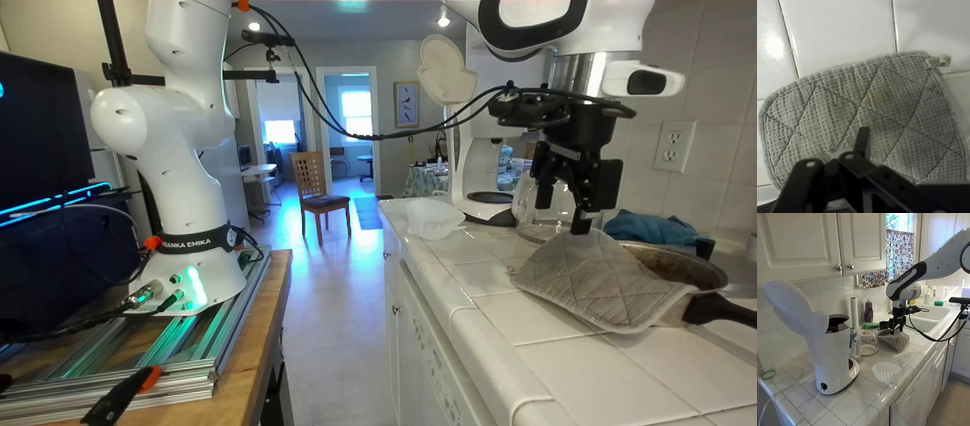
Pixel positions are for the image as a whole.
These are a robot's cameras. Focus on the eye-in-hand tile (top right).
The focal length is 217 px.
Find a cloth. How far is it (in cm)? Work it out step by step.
Location: (881, 109)
Edge pixels: (759, 126), (955, 115)
Apparent span = sqrt((955 - 759)^2 + (126 - 115)^2) = 196 px
Actual span ≈ 19.3 cm
Distance from the camera = focal length * actual span / apparent span = 217 * 19.3 / 196 = 21.4 cm
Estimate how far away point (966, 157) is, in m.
0.223
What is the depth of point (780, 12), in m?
0.216
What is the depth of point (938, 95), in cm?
22.4
